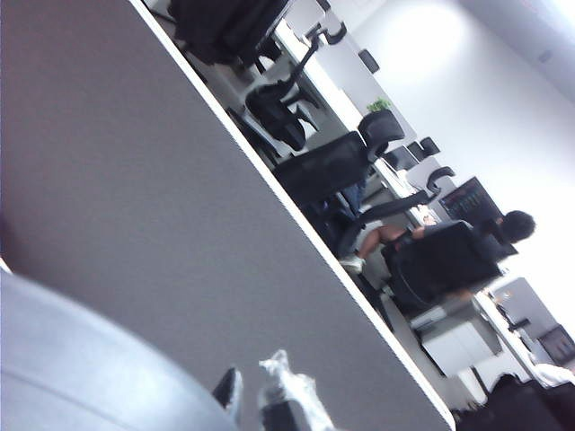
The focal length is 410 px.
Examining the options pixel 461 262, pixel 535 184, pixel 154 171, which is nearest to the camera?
pixel 154 171

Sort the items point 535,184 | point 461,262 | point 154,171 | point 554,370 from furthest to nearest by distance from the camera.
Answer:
1. point 535,184
2. point 554,370
3. point 461,262
4. point 154,171

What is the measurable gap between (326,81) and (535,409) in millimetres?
2490

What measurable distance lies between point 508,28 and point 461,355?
3.113m

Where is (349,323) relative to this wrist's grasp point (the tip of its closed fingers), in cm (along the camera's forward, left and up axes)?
(26.4, -5.8, -5.9)

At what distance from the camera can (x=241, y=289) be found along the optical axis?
1.253 feet

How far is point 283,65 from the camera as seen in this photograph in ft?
10.328

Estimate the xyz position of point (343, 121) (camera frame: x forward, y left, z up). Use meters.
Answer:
(2.909, -0.363, 0.660)

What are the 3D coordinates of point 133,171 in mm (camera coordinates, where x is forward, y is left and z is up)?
(392, 152, 41)

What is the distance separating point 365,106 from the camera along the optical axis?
343.8 centimetres

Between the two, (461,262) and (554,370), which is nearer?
(461,262)

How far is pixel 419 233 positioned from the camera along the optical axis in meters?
2.917

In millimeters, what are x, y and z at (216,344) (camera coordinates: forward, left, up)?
(402, 75, -128)

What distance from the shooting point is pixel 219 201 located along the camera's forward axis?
1.222 ft

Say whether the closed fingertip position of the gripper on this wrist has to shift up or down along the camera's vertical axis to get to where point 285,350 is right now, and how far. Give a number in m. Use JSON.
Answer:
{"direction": "down", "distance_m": 0.090}

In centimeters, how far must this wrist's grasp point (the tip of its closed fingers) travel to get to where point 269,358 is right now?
30.8

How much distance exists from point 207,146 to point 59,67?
0.171 m

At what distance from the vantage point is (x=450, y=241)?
2779 mm

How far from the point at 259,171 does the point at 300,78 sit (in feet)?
8.958

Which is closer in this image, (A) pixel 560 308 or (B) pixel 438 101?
(A) pixel 560 308

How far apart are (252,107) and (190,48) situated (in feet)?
1.682

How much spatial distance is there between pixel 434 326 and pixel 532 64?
2656mm

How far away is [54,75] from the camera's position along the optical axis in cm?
39.8

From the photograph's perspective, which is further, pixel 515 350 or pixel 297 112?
pixel 515 350

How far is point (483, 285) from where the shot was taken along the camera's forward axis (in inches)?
108.61

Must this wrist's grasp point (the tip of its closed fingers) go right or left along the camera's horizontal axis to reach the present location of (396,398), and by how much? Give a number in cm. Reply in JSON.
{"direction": "right", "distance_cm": 10.0}

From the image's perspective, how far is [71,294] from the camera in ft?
1.470
